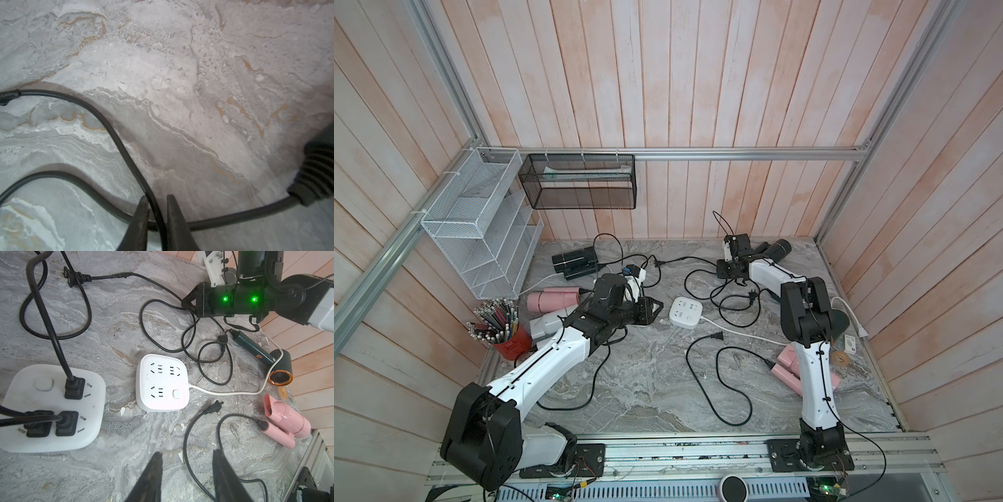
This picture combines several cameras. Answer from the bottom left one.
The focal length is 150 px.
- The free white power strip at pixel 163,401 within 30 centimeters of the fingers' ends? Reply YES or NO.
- YES
